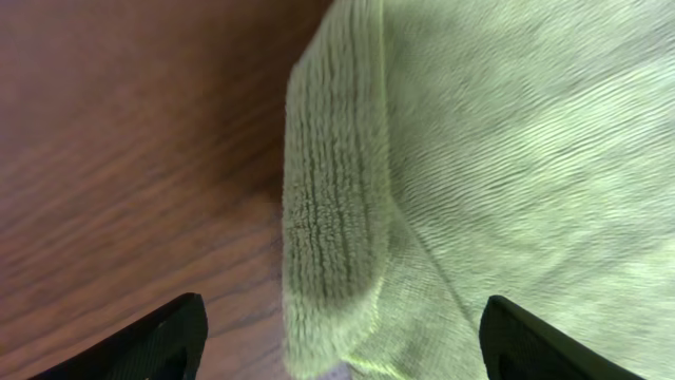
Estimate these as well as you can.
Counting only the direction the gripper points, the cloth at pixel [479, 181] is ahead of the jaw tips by 2.3 in.
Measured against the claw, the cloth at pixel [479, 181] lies right.
